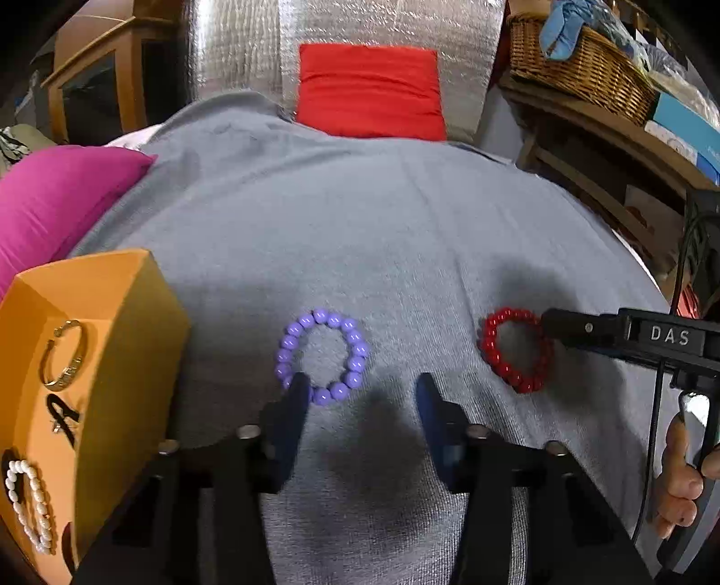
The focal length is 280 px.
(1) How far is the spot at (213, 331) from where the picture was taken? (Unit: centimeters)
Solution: 15.7 centimeters.
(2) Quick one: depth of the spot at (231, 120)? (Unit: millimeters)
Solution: 364 millimeters.
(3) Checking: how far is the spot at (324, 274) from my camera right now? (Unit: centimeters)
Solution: 19.3 centimeters.
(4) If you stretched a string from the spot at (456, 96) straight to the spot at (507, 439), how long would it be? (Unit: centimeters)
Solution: 96.2 centimeters.
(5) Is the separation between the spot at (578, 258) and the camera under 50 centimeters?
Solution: Yes.
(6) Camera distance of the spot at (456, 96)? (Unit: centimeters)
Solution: 66.1 centimeters.
